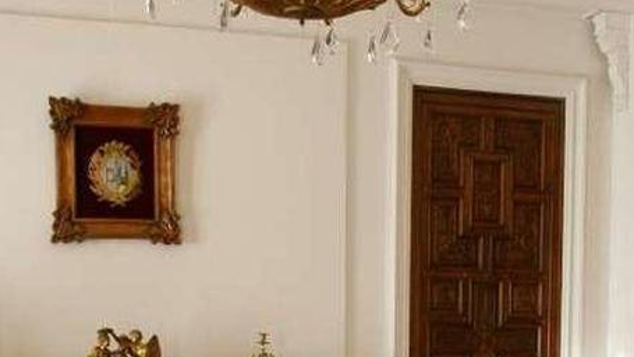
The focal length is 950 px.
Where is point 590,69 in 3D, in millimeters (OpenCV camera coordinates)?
(1482, -593, 5151)

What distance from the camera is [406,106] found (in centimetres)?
488

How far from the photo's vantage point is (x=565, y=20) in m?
5.14

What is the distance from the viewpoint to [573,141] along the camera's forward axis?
5.11 m

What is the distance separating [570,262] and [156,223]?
2.19 metres

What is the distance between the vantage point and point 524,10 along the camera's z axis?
5069 mm

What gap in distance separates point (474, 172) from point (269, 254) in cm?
117

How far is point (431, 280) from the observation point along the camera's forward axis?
489 cm

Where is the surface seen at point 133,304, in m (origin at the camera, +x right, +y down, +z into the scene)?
(-0.87, 0.60, 4.52)

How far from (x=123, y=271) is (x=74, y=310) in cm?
28

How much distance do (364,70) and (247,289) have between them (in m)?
1.25

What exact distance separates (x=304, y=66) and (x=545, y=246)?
5.27ft

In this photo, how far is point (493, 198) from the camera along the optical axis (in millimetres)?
4993

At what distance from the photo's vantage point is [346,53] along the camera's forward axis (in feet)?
15.8

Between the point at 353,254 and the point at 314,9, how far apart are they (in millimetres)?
2421

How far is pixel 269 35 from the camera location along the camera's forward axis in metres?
4.75

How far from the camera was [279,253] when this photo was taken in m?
4.69

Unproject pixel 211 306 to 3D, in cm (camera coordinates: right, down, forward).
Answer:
(-51, 61, 460)
